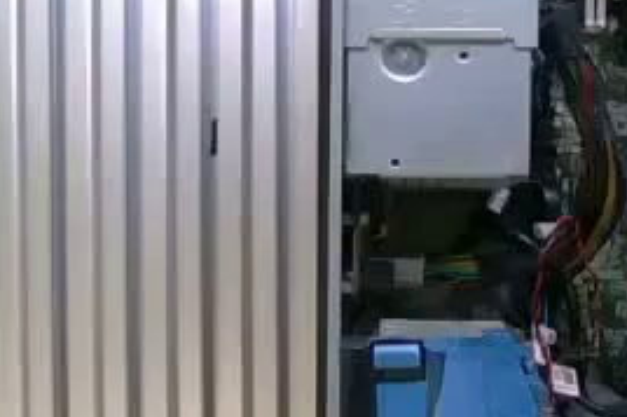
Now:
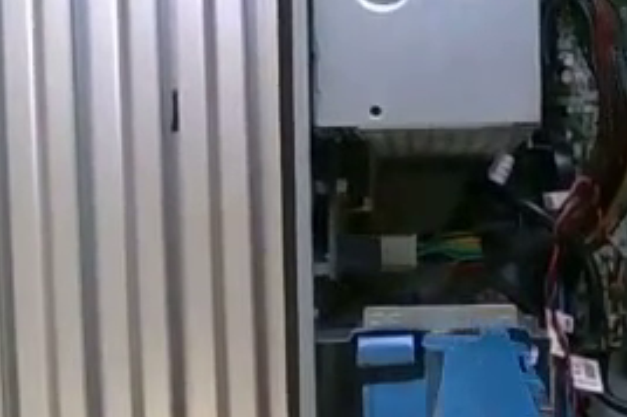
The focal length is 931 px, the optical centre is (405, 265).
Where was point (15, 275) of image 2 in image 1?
[69, 278]
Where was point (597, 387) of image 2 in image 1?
[575, 392]
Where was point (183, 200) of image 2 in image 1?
[219, 217]
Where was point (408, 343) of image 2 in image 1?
[414, 350]
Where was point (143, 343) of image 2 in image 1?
[179, 341]
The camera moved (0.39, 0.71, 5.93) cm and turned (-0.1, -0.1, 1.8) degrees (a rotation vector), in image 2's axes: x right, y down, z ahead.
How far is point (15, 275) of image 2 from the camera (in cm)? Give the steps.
In image 1: (69, 278)
Lens distortion: small
Without the rotation = (69, 278) rotated by (0.1, 0.1, -1.8) degrees = (71, 287)
Shift in x = 71 − 15 = 56 px
Pixels from centre = 71 − 405 = -334 px
Depth = (focal length × move right − pixels from centre × move ahead) ÷ shift = (931 × 0.39 − (-334) × 5.93) ÷ 56 = (363.09 − (-1980.62)) ÷ 56 = 2343.71 ÷ 56 = 41.9 cm
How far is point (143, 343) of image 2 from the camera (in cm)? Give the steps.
In image 1: (179, 341)
Lens distortion: small
Without the rotation = (179, 341) rotated by (0.1, 0.1, -1.8) degrees = (183, 346)
Shift in x = 183 − 143 = 40 px
Pixels from centre = 183 − 405 = -222 px
Depth = (focal length × move right − pixels from centre × move ahead) ÷ shift = (931 × 0.39 − (-222) × 5.93) ÷ 40 = (363.09 − (-1316.46)) ÷ 40 = 1679.55 ÷ 40 = 42.0 cm
